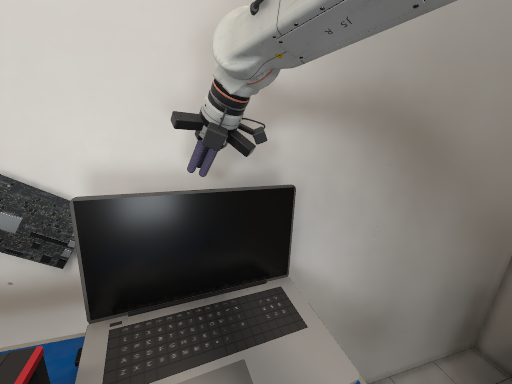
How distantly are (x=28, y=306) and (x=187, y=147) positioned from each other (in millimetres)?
520

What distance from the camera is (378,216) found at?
81.7cm

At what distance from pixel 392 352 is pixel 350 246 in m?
0.69

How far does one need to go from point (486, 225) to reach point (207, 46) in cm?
129.7

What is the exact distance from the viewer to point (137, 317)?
0.47m

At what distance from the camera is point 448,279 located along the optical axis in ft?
3.50

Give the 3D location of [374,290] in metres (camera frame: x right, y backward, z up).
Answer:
(0.459, -0.928, -0.381)

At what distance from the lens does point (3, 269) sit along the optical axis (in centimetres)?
51.7

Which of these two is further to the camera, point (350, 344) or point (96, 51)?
point (350, 344)

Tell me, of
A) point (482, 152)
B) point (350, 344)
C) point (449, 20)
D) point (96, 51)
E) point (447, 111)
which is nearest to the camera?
point (96, 51)

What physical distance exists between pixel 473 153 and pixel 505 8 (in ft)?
1.45

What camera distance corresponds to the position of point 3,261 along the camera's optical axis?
1.681 feet

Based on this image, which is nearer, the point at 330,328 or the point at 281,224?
the point at 281,224

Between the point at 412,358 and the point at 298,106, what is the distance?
4.420ft

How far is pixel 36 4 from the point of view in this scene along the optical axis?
0.41 meters

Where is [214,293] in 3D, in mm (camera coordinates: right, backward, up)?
(-92, -533, -226)

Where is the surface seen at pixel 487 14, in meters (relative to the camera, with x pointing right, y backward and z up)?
(0.686, -0.711, 0.526)

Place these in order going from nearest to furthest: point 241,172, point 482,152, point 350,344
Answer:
1. point 241,172
2. point 482,152
3. point 350,344

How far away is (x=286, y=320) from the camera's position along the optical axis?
1.630 feet

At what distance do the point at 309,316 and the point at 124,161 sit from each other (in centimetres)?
52.4

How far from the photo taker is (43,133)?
0.47 m

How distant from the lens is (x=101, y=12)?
0.44 meters
